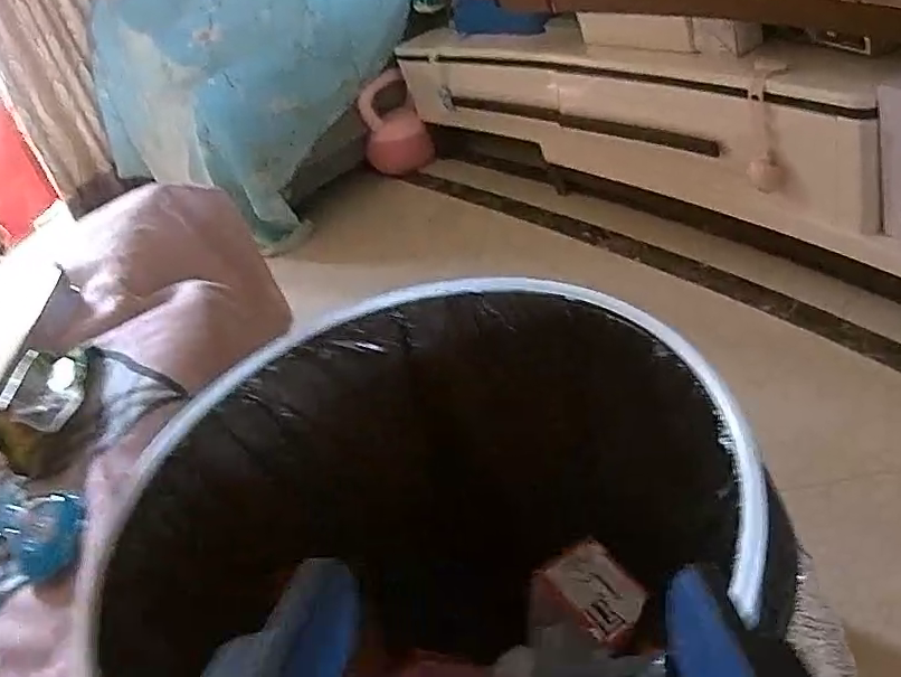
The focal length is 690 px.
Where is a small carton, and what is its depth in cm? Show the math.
Position in the image: (593, 596)
Edges: (537, 572), (643, 608)
Size in pixels = sqrt((643 - 537)**2 + (608 - 572)**2) = 112 px
Real size ~ 4.6 cm
Distance from the camera = focal length * real size / size in pixels = 690 * 4.6 / 112 = 28.3 cm
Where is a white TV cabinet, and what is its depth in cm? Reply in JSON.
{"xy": [671, 132], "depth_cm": 99.1}
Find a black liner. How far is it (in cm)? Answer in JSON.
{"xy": [669, 411], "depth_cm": 20.8}
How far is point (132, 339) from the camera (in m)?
0.366
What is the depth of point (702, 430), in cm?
19.1
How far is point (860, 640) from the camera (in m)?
0.576
